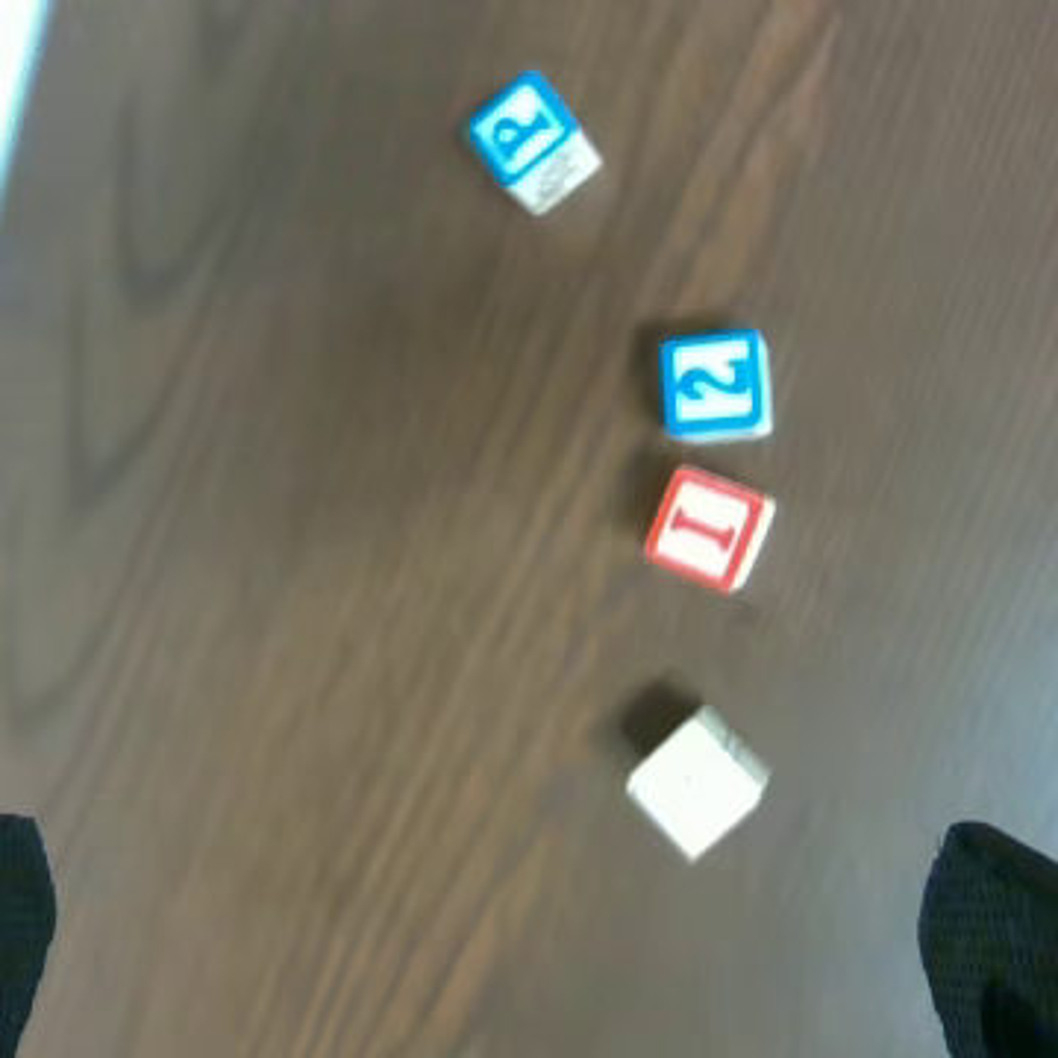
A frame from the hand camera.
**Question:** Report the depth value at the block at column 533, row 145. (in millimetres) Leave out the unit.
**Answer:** 314

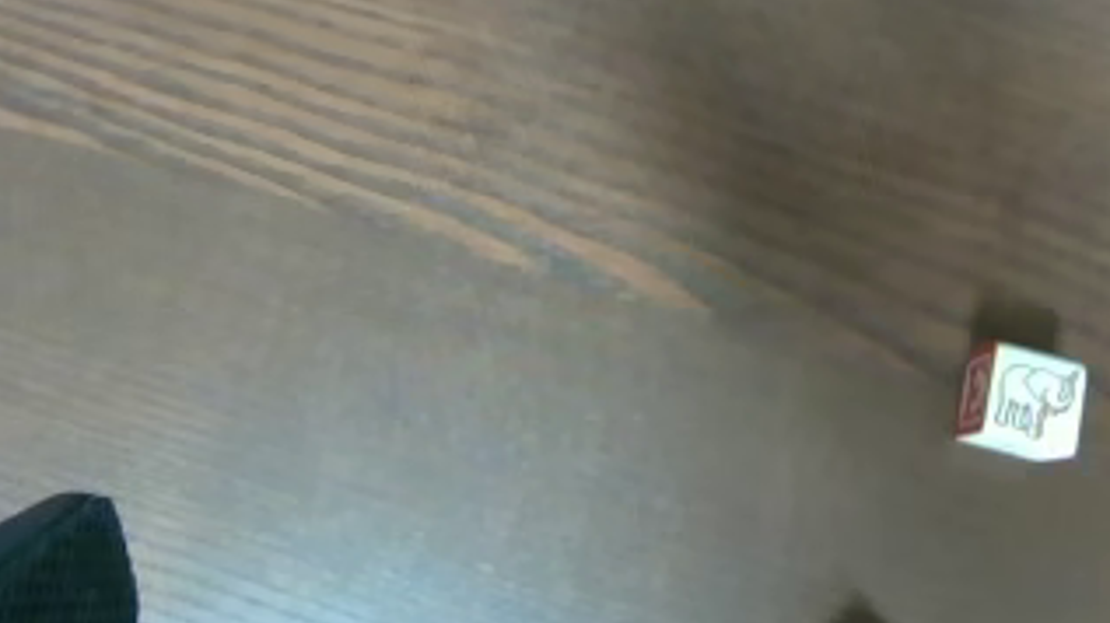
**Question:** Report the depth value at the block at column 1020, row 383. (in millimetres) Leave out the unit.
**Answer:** 362

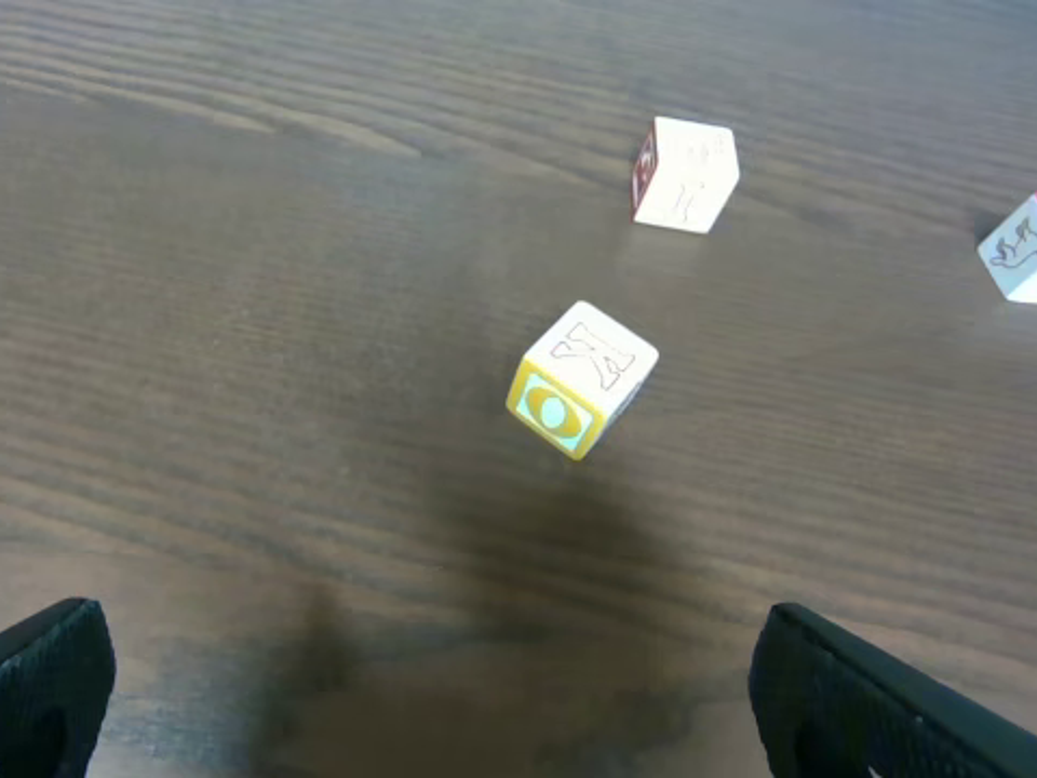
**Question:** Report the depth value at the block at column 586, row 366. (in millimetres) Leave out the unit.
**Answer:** 202

